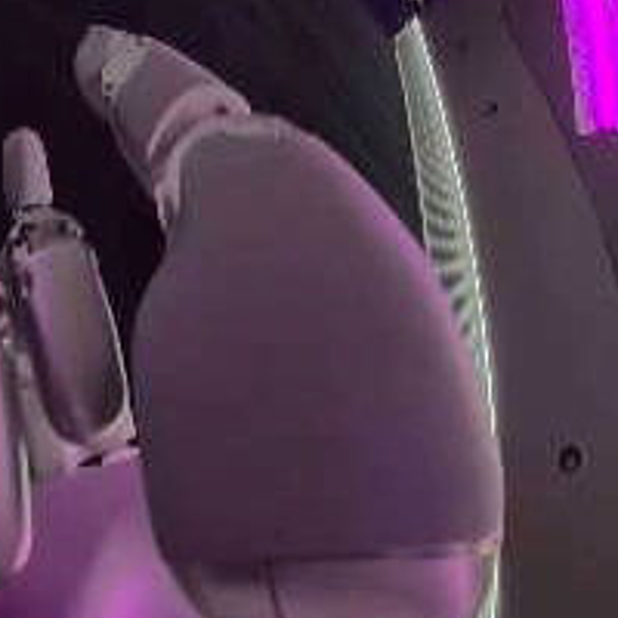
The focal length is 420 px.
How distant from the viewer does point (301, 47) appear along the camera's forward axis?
1.639 m

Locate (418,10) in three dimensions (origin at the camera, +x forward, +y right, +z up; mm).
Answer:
(2856, 938, 1684)

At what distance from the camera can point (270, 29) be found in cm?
146.3

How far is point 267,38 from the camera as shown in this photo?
4.699ft

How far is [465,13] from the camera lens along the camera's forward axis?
8.174 ft

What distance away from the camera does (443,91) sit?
2.397 m

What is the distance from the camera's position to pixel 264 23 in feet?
4.710

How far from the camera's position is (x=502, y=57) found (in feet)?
7.026

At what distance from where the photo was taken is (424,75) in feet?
8.419

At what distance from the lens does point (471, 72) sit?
2283 mm

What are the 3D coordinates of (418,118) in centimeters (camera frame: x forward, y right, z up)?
(243.7, 69.5, 85.9)
